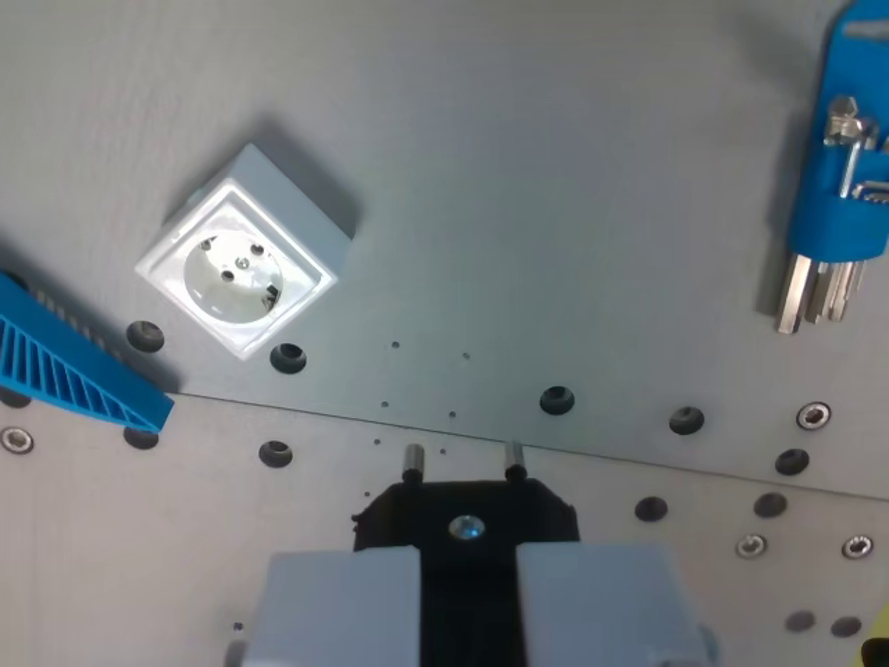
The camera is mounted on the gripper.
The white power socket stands 2.0 inches high.
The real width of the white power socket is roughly 2.8 inches.
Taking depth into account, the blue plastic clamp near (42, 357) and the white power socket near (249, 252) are 4.3 inches apart.
